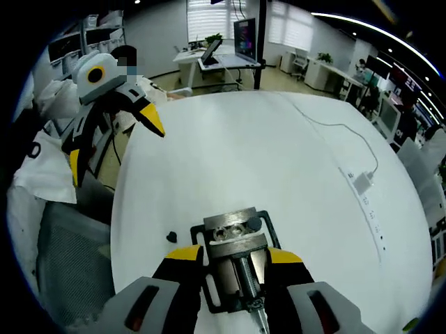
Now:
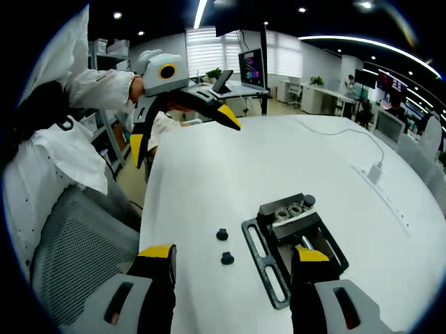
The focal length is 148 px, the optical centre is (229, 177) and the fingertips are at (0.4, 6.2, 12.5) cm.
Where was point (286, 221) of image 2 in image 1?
[224, 241]
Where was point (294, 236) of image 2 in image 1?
[231, 257]
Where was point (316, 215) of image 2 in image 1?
[262, 237]
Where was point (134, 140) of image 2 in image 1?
[72, 156]
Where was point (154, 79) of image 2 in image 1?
[85, 86]
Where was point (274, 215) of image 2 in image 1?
[214, 232]
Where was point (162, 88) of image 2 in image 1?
[96, 93]
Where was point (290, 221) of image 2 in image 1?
[229, 242]
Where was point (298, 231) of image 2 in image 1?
[236, 253]
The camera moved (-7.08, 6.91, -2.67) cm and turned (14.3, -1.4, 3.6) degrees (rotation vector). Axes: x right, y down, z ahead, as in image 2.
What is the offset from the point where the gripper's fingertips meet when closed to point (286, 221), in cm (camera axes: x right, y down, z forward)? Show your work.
Match in image 1: (224, 241)
Lens distortion: small
With the camera's turn undone = (224, 241) rotated by (-14.3, 1.4, -3.6) degrees = (233, 291)
Disparity in y = 291 - 221 = 70 px
Pixels from centre = 291 - 177 = 114 px
Depth = (focal length × move down - pixels from centre × move ahead) / disparity = (148 × 6.91 - 114 × (-2.67)) / 70 = (1022.68 - (-304.38)) / 70 = 1327.06 / 70 = 19.0 cm
Right of the camera ≈ 7.8 cm
Down from the camera ≈ 6.2 cm
From the fingertips = (right, down, depth) - fingertips = (7.8, 6.2, 19.0) - (0.4, 6.2, 12.5) = (7.4, 0.0, 6.5) cm
Is that point where the fingertips would close? no
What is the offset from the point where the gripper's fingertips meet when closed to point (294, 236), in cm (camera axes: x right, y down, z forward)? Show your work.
Match in image 1: (231, 257)
Lens distortion: noticeable, but triangulation still works here
With the camera's turn undone = (231, 257) rotated by (-14.3, 1.4, -3.6) degrees = (243, 313)
Disparity in y = 313 - 236 = 77 px
Pixels from centre = 313 - 177 = 136 px
Depth = (focal length × move down - pixels from centre × move ahead) / disparity = (148 × 6.91 - 136 × (-2.67)) / 77 = (1022.68 - (-363.12)) / 77 = 1385.8 / 77 = 18.0 cm
Right of the camera ≈ 8.9 cm
Down from the camera ≈ 8.3 cm
From the fingertips = (right, down, depth) - fingertips = (8.9, 8.3, 18.0) - (0.4, 6.2, 12.5) = (8.5, 2.1, 5.5) cm
Is that point where the fingertips would close? no
